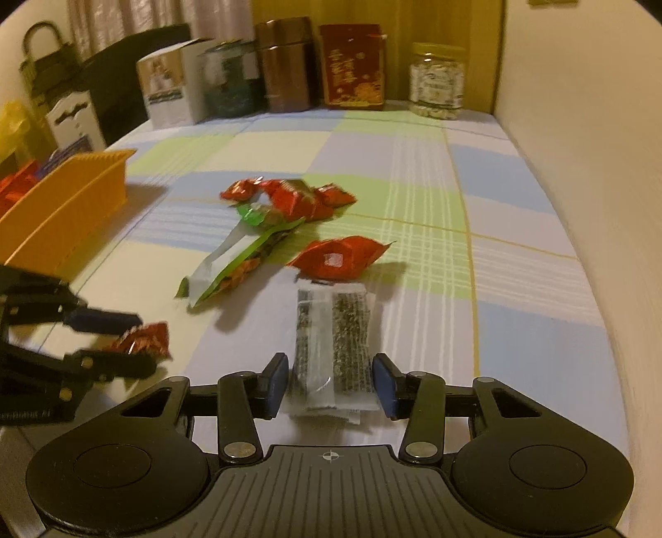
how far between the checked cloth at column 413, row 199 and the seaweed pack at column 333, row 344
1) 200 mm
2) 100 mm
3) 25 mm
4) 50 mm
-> 1
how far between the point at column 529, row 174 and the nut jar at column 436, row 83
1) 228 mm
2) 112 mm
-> 1
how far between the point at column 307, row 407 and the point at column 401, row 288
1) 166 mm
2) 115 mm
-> 2
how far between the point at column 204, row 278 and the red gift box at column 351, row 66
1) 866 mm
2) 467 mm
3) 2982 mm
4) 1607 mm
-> 2
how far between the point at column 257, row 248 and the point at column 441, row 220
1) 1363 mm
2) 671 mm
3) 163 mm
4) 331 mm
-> 3
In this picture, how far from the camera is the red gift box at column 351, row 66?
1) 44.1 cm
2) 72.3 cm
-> 1
